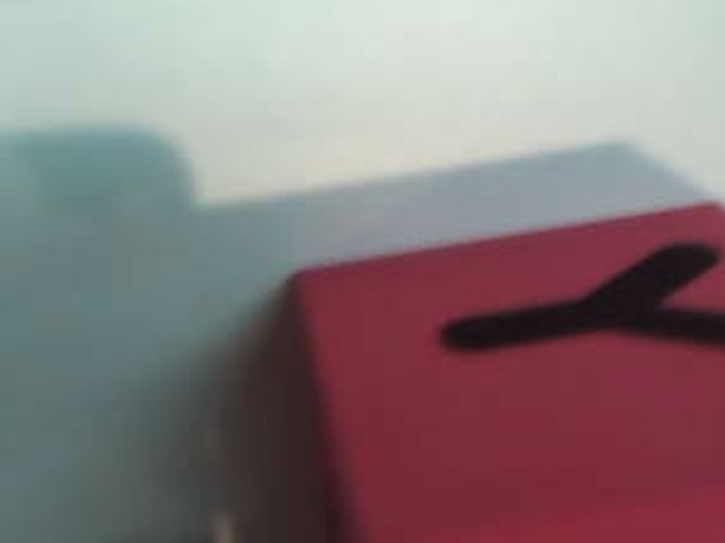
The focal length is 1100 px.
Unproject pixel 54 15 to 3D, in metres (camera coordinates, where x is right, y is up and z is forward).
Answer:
(-0.031, 0.025, 0.107)

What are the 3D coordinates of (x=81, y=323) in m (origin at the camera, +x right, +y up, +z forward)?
(-0.031, -0.006, 0.121)

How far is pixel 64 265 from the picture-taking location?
4.66 inches

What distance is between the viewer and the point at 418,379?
98mm

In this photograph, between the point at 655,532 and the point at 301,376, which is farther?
the point at 301,376

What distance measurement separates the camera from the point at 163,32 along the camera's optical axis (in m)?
0.110

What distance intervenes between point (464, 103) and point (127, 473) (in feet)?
0.191

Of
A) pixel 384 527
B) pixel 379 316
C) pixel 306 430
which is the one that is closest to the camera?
pixel 384 527

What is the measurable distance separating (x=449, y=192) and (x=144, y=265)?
1.37 inches

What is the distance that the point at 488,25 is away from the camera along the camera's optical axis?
0.115m

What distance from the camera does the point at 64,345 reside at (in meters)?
0.122

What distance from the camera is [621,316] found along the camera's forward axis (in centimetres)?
10.5

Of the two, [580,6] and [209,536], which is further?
[209,536]

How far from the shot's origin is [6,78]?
0.357 feet

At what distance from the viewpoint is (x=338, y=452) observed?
90 millimetres

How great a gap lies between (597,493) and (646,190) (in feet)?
0.176

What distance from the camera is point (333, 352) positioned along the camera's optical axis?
104mm

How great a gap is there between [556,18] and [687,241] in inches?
1.09

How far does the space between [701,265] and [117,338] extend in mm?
63

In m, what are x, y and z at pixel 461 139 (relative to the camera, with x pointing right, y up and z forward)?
(0.011, 0.014, 0.120)

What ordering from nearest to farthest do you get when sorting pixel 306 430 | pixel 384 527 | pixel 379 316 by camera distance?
pixel 384 527
pixel 379 316
pixel 306 430

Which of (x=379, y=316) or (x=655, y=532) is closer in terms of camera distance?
(x=655, y=532)
